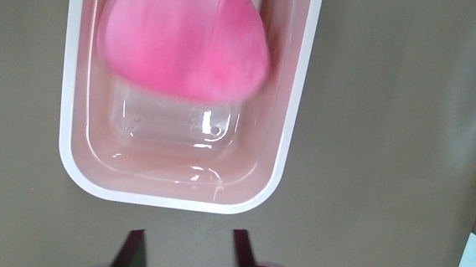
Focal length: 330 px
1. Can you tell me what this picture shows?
A blurry bright pink object is in or just above a glossy pale pink container with a white rim, which sits on a plain grey surface with two dark gripper tips at the bottom edge.
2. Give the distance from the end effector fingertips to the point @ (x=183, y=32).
About 21.1 centimetres straight-line.
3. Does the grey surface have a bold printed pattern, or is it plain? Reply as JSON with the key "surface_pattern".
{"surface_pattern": "plain"}
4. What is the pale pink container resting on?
The pale pink container is resting on a grey surface.
